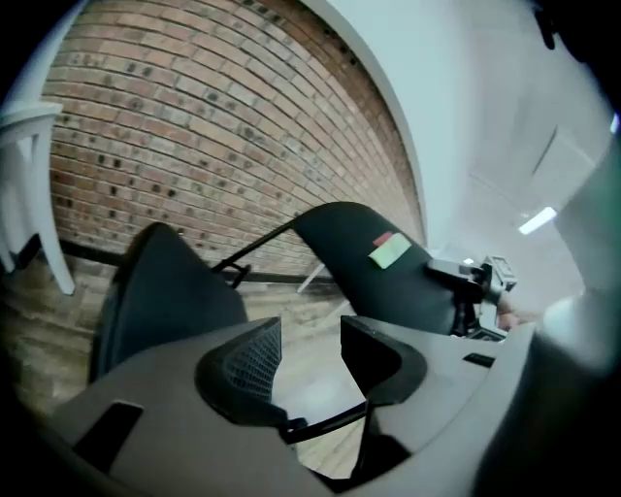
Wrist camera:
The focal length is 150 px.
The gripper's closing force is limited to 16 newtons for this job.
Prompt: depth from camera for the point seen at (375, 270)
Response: 25.6 cm

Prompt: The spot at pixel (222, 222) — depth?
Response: 65.0 cm

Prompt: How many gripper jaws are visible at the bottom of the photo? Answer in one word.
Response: Two

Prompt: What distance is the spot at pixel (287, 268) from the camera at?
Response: 113.2 cm

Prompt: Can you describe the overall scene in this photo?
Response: A wide, fisheye-style view shows a gripper's jaws at the bottom, with a black chair just beyond them. Small red and pale green items rest on the chair's black surface. Behind it are a brick wall, a wood-look floor and part of a white piece of furniture on the left.

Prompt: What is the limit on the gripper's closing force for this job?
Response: The closing force is limited to 16 newtons.

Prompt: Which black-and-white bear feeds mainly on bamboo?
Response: The giant panda feeds mainly on bamboo.

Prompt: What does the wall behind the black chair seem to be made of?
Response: It seems to be made of brick.

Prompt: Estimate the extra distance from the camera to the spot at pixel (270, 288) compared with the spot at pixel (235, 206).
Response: 43.5 cm

